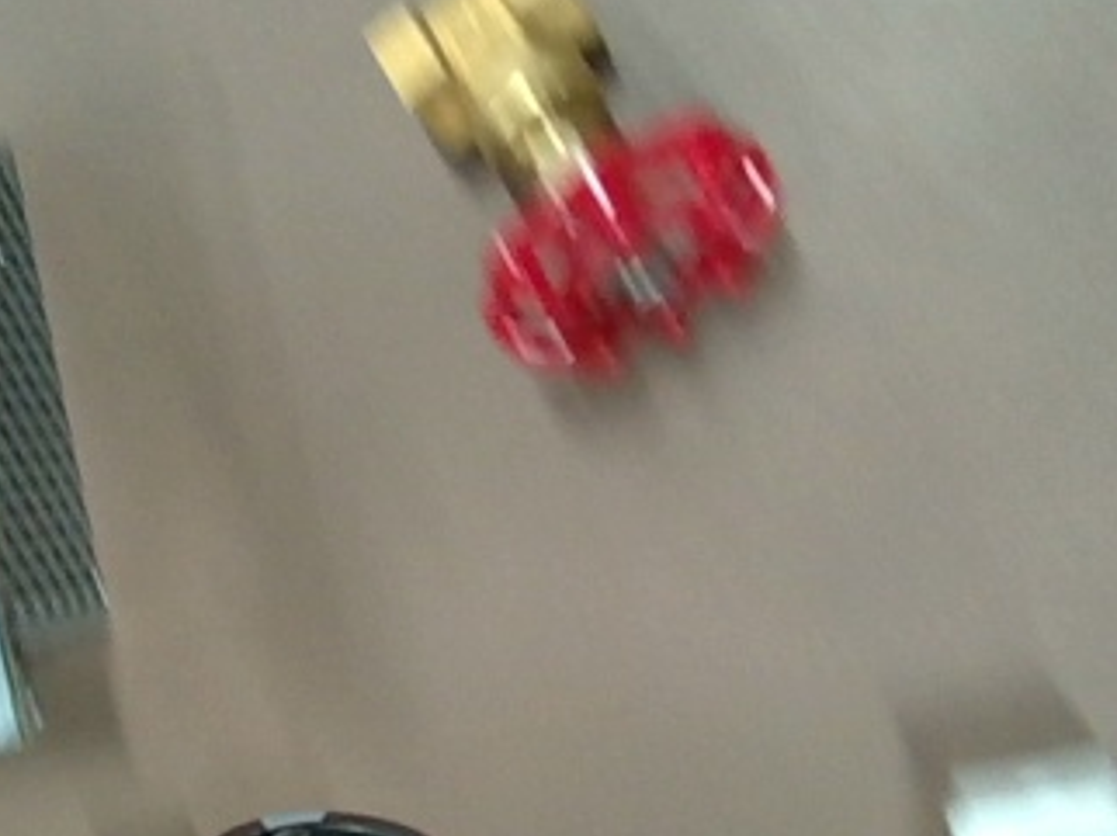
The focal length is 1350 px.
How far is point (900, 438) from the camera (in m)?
0.233
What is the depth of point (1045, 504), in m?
0.226
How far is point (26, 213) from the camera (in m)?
0.289
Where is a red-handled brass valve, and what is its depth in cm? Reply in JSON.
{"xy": [626, 230], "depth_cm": 20.6}
